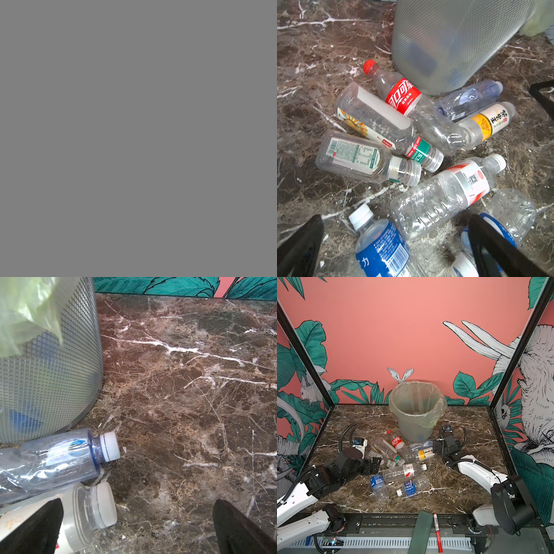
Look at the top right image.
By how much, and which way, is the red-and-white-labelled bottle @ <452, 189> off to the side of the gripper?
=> 92mm to the right to line up with the red-and-white-labelled bottle @ <452, 189>.
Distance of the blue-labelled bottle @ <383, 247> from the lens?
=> I'd estimate 195mm.
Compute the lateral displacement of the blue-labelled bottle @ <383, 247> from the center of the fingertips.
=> Best guess: 12mm to the left.
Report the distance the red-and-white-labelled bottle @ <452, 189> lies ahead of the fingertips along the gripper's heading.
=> 115mm or so.
